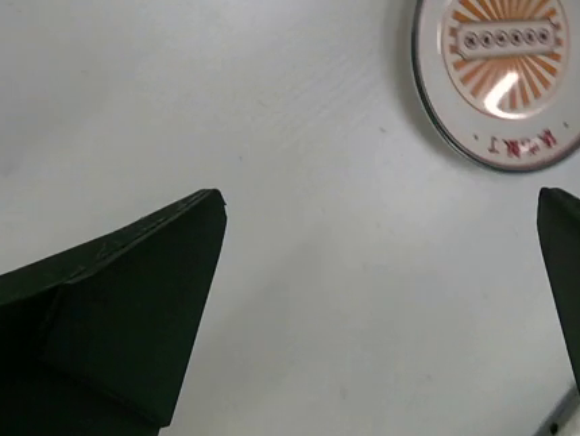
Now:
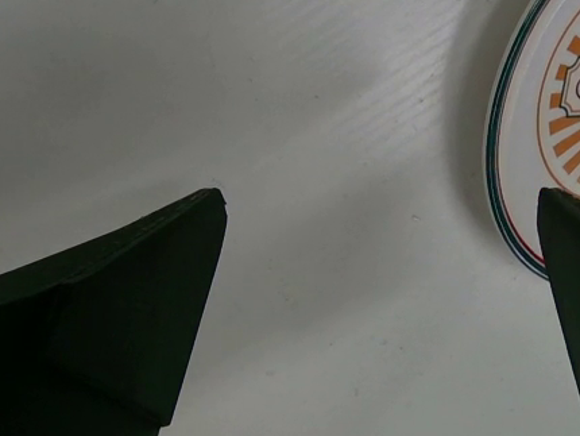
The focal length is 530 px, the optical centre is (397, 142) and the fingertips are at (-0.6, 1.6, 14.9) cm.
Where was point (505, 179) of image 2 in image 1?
[432, 96]
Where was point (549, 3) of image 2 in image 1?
out of view
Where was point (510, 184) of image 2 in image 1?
[436, 100]
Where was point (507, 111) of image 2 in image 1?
[423, 56]
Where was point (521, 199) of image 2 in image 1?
[446, 111]
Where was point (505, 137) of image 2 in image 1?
[425, 72]
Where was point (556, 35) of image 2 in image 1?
[441, 10]
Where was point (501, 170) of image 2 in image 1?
[427, 89]
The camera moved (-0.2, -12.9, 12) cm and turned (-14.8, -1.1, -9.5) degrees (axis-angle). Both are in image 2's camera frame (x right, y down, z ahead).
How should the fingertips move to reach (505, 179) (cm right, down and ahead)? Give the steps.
In image 1: (432, 96)
Lens distortion: small
With the camera's turn undone = (432, 96) rotated by (14.8, 1.1, 9.5) degrees = (464, -40)
Parallax in y = -40 - 179 = -219 px
Pixels from centre = -40 - 142 = -182 px
Depth = (focal length · move down - pixels from centre · move ahead) / parallax = (530 · (-12.9) - (-182) · 12) / (-219) = (-6837 - (-2184)) / (-219) = -4653 / (-219) = 21.2 cm
Right of the camera = (x - centre x) · depth / focal length = (505 - 397) · 21.2 / 530 = 4.3 cm
Down from the camera = (y - centre y) · depth / focal length = (179 - 142) · 21.2 / 530 = 1.5 cm
From the fingertips = (right, down, depth) - fingertips = (4.3, 1.5, 21.2) - (-0.6, 1.6, 14.9) = (4.9, -0.1, 6.3) cm
Between the fingers? no
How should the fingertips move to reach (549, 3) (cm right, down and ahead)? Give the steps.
In image 1: out of view, so can't triangulate
Depth by eye ≈ 18.9 cm
Right of the camera = (x - centre x) · depth / focal length = (549 - 397) · 18.9 / 530 = 5.4 cm
Down from the camera = (y - centre y) · depth / focal length = (3 - 142) · 18.9 / 530 = -5.0 cm
From the fingertips = (right, down, depth) - fingertips = (5.4, -5.0, 18.9) - (-0.6, 1.6, 14.9) = (6.0, -6.6, 4.0) cm
Between the fingers? no
